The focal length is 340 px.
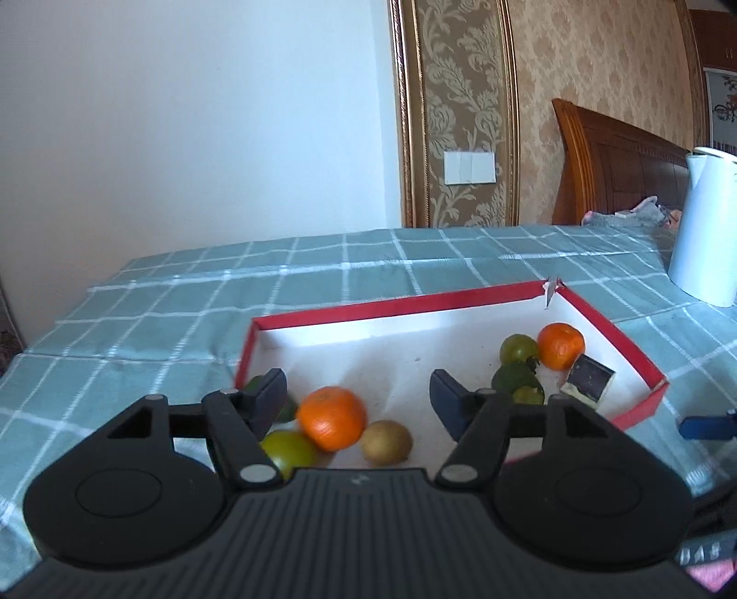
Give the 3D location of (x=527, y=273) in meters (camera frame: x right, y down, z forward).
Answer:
(0.240, -0.025, 0.446)

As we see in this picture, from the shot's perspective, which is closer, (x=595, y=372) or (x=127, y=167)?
(x=595, y=372)

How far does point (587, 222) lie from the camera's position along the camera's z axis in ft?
2.983

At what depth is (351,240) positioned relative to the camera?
1.996 feet

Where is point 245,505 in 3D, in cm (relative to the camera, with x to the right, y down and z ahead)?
(-2.0, 3.8, 5.0)

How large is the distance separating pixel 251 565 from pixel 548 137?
1296 mm

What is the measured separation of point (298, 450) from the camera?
0.581 feet

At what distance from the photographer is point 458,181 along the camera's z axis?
87.6 cm

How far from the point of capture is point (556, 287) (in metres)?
0.333

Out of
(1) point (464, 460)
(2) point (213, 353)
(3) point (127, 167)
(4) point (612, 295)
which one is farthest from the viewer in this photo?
(3) point (127, 167)

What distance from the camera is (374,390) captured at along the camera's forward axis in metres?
0.259

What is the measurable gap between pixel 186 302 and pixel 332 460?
327 millimetres

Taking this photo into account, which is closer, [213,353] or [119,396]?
[119,396]

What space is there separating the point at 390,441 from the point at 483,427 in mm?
121

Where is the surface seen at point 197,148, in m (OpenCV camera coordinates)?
(-0.392, -0.348, 0.719)

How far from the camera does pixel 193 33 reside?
0.592 metres

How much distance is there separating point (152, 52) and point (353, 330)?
84.1 cm

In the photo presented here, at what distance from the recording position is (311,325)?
0.318m

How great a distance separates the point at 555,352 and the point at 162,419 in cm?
27.4

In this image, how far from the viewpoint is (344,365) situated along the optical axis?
290 millimetres

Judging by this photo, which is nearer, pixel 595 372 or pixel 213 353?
pixel 595 372

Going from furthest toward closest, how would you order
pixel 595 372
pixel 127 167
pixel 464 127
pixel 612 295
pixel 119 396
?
pixel 464 127, pixel 127 167, pixel 612 295, pixel 119 396, pixel 595 372

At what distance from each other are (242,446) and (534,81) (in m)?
1.258
